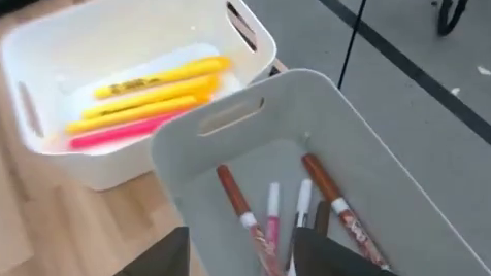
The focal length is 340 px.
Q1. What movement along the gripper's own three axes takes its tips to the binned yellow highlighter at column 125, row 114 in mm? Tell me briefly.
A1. The fingertips need to go 94 mm to the left, 6 mm up and 222 mm forward.

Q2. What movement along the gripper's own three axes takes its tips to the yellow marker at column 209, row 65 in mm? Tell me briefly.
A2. The fingertips need to go 14 mm to the left, 50 mm up and 257 mm forward.

